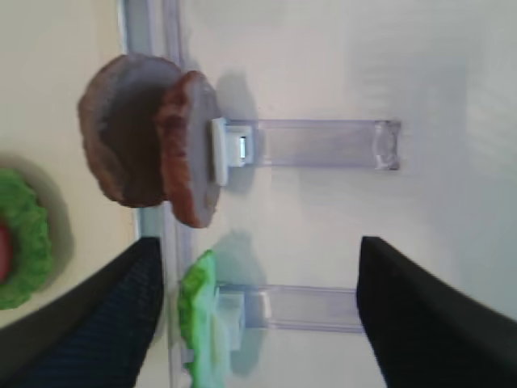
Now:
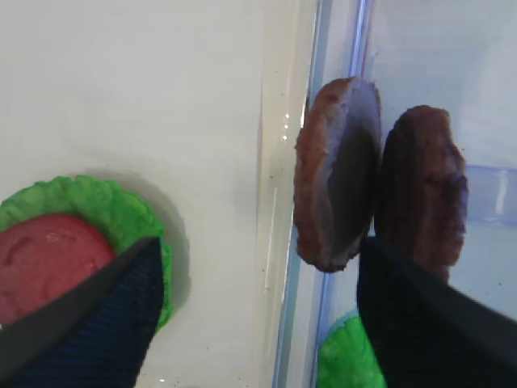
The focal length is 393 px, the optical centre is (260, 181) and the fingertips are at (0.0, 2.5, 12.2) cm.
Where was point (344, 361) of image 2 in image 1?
[197, 289]
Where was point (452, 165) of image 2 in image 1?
[174, 109]
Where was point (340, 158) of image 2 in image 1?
[115, 116]
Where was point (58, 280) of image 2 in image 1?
out of view
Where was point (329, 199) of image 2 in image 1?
[105, 146]
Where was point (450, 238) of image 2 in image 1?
[175, 163]
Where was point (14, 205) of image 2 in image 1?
out of view
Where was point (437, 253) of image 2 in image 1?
[172, 177]
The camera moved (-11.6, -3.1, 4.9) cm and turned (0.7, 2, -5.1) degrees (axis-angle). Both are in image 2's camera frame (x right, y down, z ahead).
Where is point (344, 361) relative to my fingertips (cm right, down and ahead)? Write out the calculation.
Match in image 1: (197, 289)
Lens distortion: small
Corrected for the turn = (197, 289) rotated by (-0.7, -2, 5.1) degrees = (173, 288)
Parallax in x = 173 - 344 = -171 px
Pixels from centre = 173 - 260 = -87 px
Depth = (focal length × move right - pixels from centre × move ahead) / parallax = (393 × (-11.6) - (-87) × 4.9) / (-171) = (-4558.8 - (-426.3)) / (-171) = -4132.5 / (-171) = 24.2 cm
Right of the camera = (x - centre x) × depth / focal length = (344 - 260) × 24.2 / 393 = 5.2 cm
Down from the camera = (y - centre y) × depth / focal length = (361 - 181) × 24.2 / 393 = 11.1 cm
Offset = (right, down, depth) - fingertips = (5.2, 11.1, 24.2) - (0.0, 2.5, 12.2) = (5.2, 8.6, 12.0) cm
Between the fingers? no
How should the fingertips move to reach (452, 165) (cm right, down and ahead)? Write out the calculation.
Match in image 1: (174, 109)
Lens distortion: small
Corrected for the turn = (174, 109) rotated by (-0.7, -2, 5.1) degrees = (166, 105)
Parallax in x = 166 - 452 = -286 px
Pixels from centre = 166 - 260 = -94 px
Depth = (focal length × move right - pixels from centre × move ahead) / parallax = (393 × (-11.6) - (-94) × 4.9) / (-286) = (-4558.8 - (-460.6)) / (-286) = -4098.2 / (-286) = 14.3 cm
Right of the camera = (x - centre x) × depth / focal length = (452 - 260) × 14.3 / 393 = 7.0 cm
Down from the camera = (y - centre y) × depth / focal length = (165 - 181) × 14.3 / 393 = -0.6 cm
Offset = (right, down, depth) - fingertips = (7.0, -0.6, 14.3) - (0.0, 2.5, 12.2) = (7.0, -3.1, 2.1) cm
Between the fingers? no
